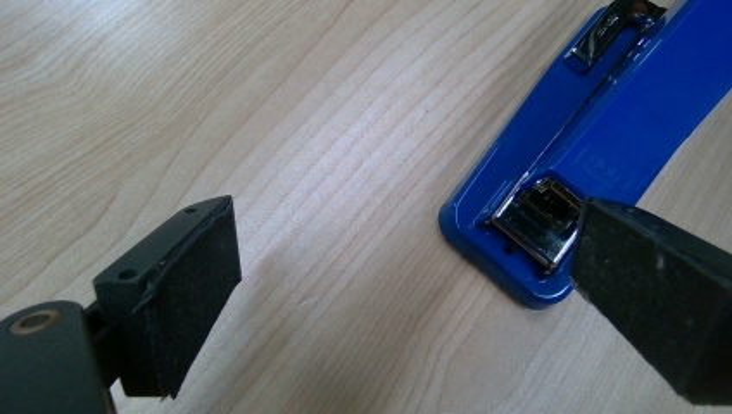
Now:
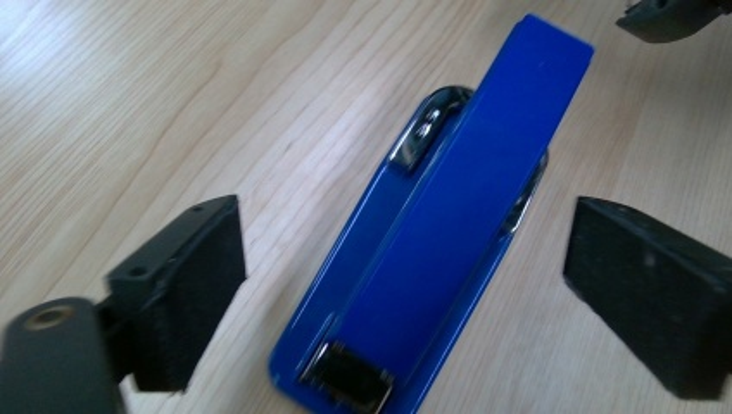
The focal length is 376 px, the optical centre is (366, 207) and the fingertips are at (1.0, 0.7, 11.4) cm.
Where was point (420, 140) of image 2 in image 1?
[600, 40]
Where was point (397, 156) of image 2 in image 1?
[579, 49]
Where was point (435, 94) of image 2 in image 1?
[615, 3]
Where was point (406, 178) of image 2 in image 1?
[581, 75]
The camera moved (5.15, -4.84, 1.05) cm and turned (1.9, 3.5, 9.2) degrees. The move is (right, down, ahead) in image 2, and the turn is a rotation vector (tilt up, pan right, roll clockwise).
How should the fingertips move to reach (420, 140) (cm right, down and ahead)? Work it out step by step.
Same point in image 1: (600, 40)
Lens distortion: small
Without the rotation = (600, 40) rotated by (-1.9, -3.5, -9.2) degrees = (539, 28)
Disparity in x = 539 - 420 = 119 px
Pixels from centre = 539 - 366 = 173 px
Depth = (focal length · move right - pixels from centre · move ahead) / disparity = (376 · 5.15 - 173 · 1.05) / 119 = (1936.4 - 181.65) / 119 = 1754.75 / 119 = 14.7 cm
Right of the camera = (x - centre x) · depth / focal length = (420 - 366) · 14.7 / 376 = 2.1 cm
Down from the camera = (y - centre y) · depth / focal length = (140 - 207) · 14.7 / 376 = -2.6 cm
Offset = (right, down, depth) - fingertips = (2.1, -2.6, 14.7) - (1.0, 0.7, 11.4) = (1.1, -3.3, 3.3) cm
If I closed now, would that point be between the fingertips? no
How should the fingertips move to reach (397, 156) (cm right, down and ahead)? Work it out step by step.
Same point in image 1: (579, 49)
Lens distortion: small
Without the rotation = (579, 49) rotated by (-1.9, -3.5, -9.2) degrees = (522, 39)
Disparity in x = 522 - 397 = 125 px
Pixels from centre = 522 - 366 = 156 px
Depth = (focal length · move right - pixels from centre · move ahead) / disparity = (376 · 5.15 - 156 · 1.05) / 125 = (1936.4 - 163.8) / 125 = 1772.6 / 125 = 14.2 cm
Right of the camera = (x - centre x) · depth / focal length = (397 - 366) · 14.2 / 376 = 1.2 cm
Down from the camera = (y - centre y) · depth / focal length = (156 - 207) · 14.2 / 376 = -1.9 cm
Offset = (right, down, depth) - fingertips = (1.2, -1.9, 14.2) - (1.0, 0.7, 11.4) = (0.2, -2.6, 2.8) cm
If I closed now, would that point be between the fingertips? no
